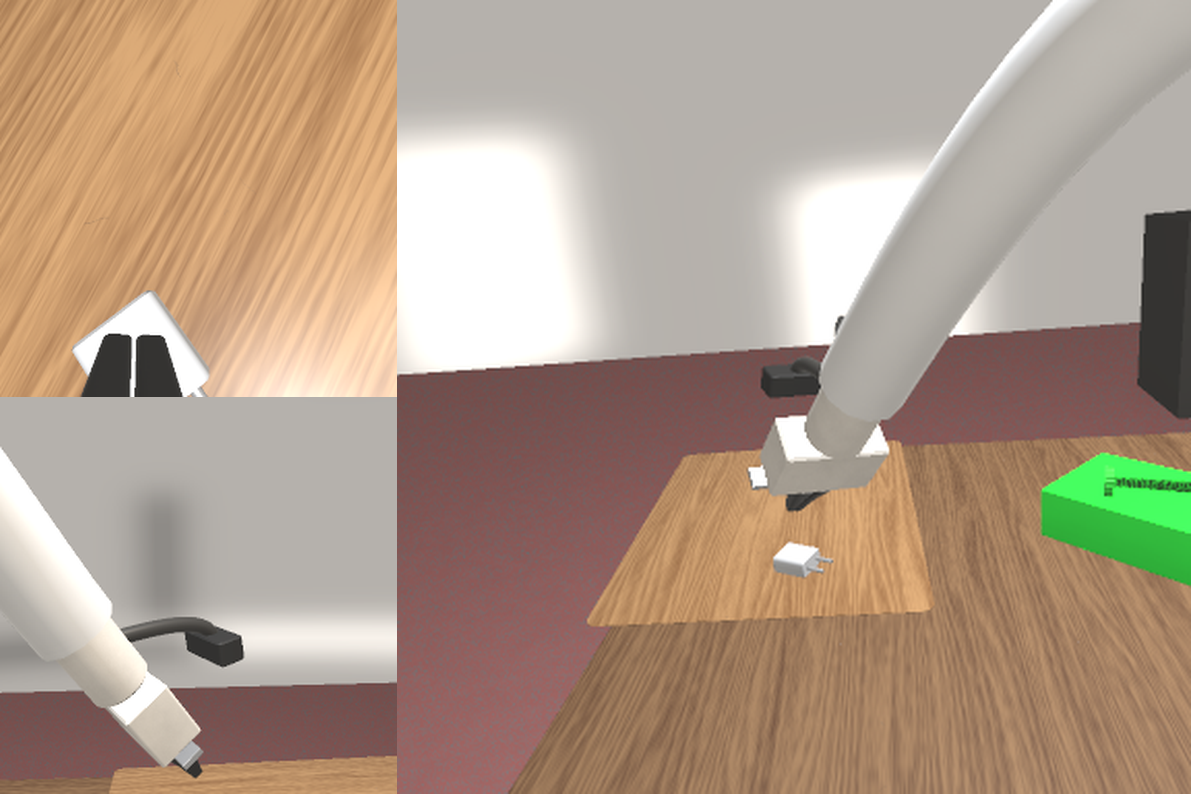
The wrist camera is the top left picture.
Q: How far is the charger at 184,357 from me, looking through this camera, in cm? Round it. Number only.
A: 15
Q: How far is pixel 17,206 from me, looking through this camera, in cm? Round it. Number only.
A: 18
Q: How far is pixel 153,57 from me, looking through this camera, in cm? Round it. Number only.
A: 19
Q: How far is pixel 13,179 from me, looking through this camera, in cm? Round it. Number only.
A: 18
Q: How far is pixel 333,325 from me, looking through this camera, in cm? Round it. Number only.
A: 16
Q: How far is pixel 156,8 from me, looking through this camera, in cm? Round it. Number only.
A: 19
